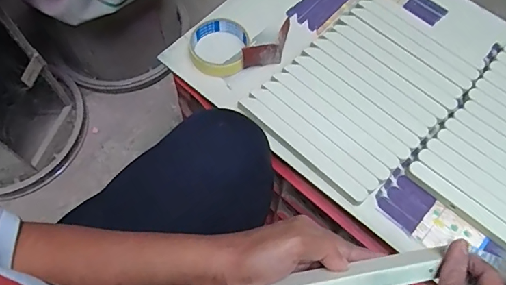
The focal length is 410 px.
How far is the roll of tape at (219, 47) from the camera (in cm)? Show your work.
Opposite edges: (189, 44), (249, 44)
Actual span ≈ 8.4 cm
Span in the image = 249 - 189 = 60 px
Distance from the camera = focal length × actual span / span in the image = 410 × 8.4 / 60 = 57.4 cm
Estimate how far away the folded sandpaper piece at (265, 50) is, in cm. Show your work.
Opposite edges: (242, 60), (289, 27)
Actual span ≈ 7.8 cm
Span in the image = √((289 - 242)² + (60 - 27)²) = 57 px
Distance from the camera = focal length × actual span / span in the image = 410 × 7.8 / 57 = 56.1 cm
